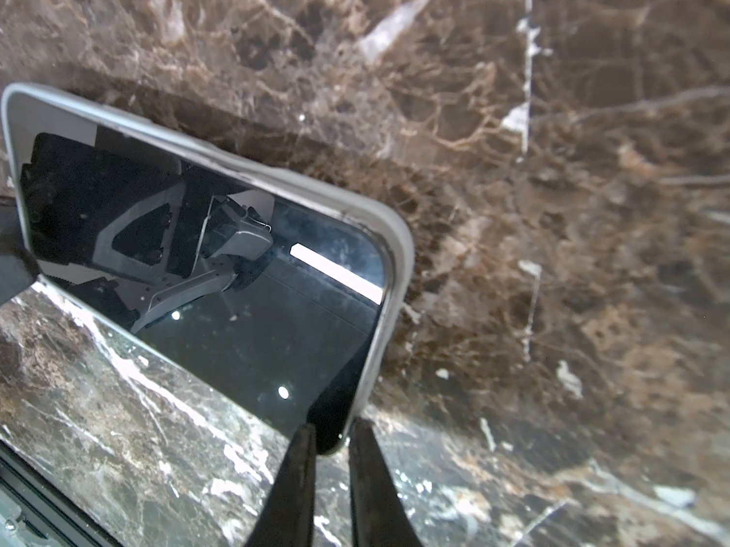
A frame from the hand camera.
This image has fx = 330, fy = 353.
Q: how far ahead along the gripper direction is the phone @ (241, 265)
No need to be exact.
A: 2cm
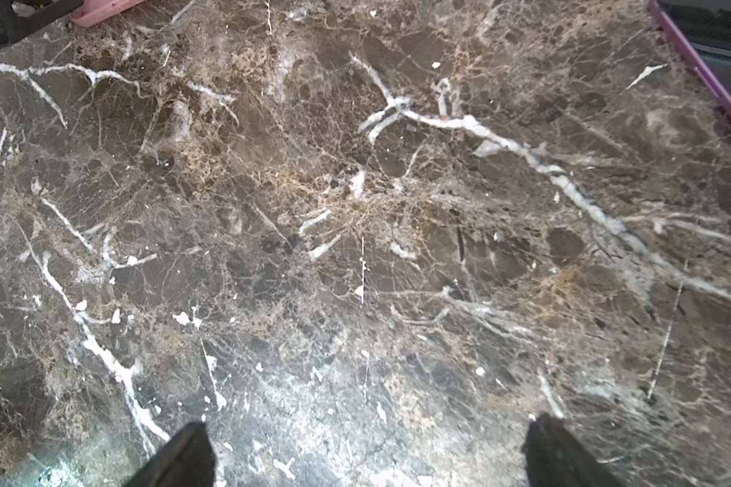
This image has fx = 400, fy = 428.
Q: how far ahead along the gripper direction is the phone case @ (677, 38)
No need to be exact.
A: 13cm
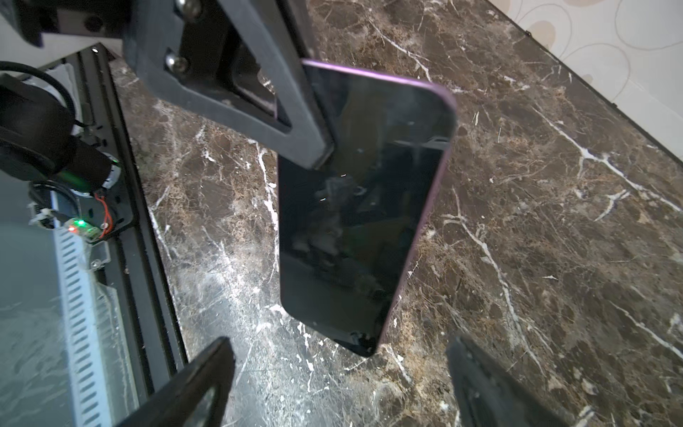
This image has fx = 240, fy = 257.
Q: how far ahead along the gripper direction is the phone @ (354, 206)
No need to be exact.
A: 3cm
